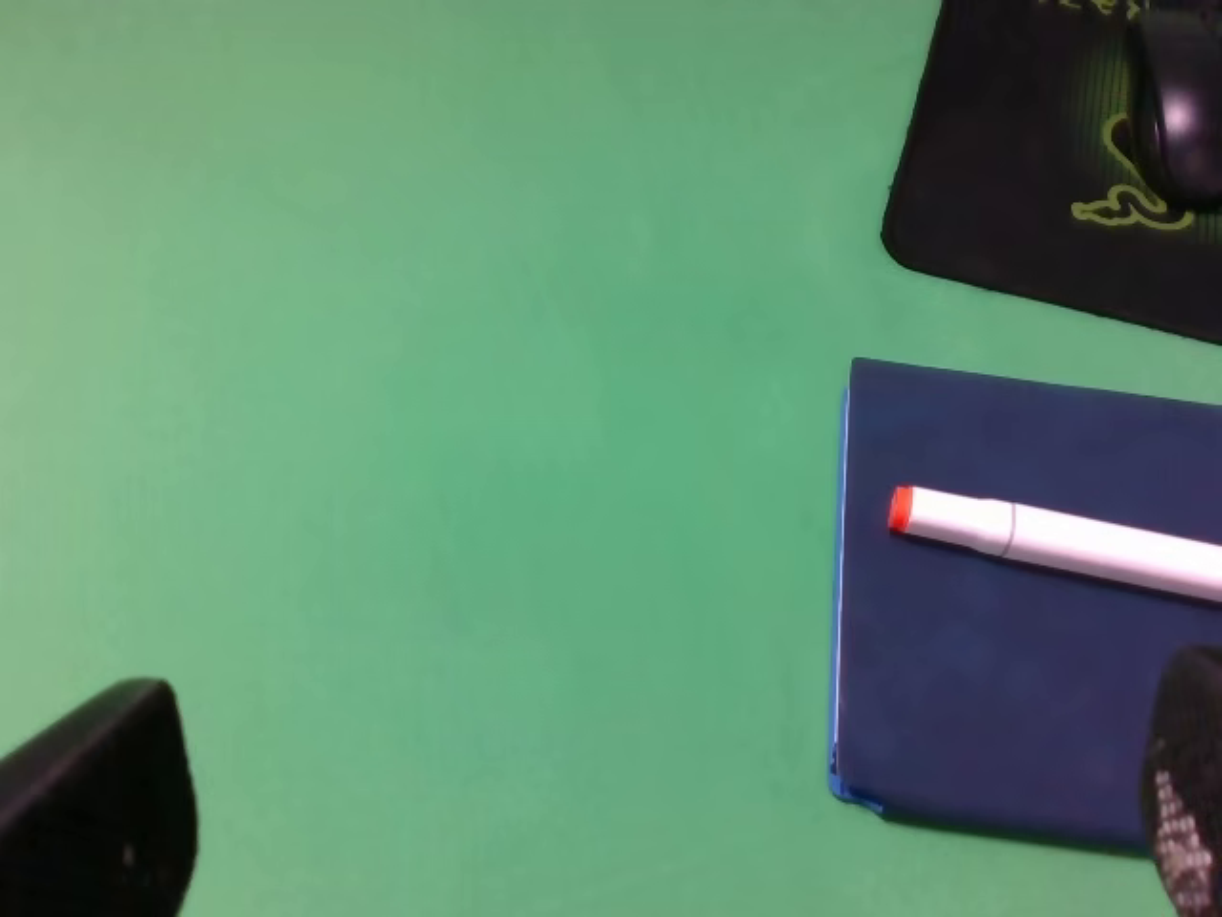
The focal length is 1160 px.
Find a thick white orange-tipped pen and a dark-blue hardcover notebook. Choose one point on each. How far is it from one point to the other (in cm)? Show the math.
Thick white orange-tipped pen: pixel (1020, 533), depth ≈ 37.7 cm
Dark-blue hardcover notebook: pixel (995, 682), depth ≈ 36.4 cm
Offset across the image ≈ 4.7 cm
Depth offset = 37.7 - 36.4 = 1.3 cm
Straight-line distance = √(offset across the image² + depth offset²) = √(4.7² + 1.3²) = 4.9 cm
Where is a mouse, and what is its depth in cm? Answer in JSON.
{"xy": [1177, 48], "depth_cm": 49.2}
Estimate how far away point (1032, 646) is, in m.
0.37
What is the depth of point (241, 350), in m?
0.43
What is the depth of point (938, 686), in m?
0.36
